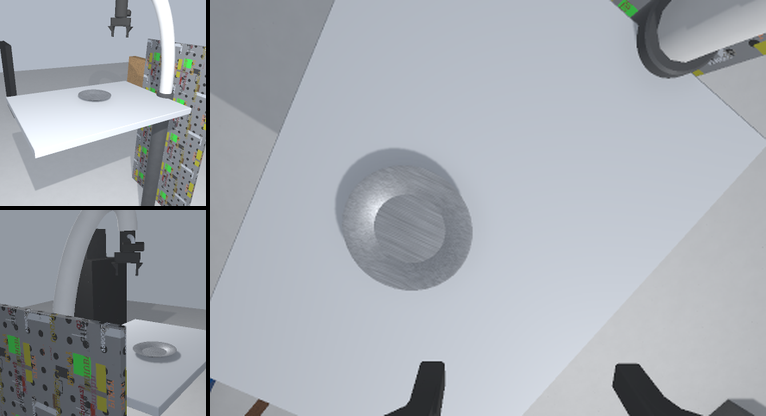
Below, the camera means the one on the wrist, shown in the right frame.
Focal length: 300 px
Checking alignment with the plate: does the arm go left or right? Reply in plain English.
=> The plate is positioned to the gripper's left.
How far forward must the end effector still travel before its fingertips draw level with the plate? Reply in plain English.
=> In the pointing direction, the distance still to close between the jaws and the plate is 295 millimetres.
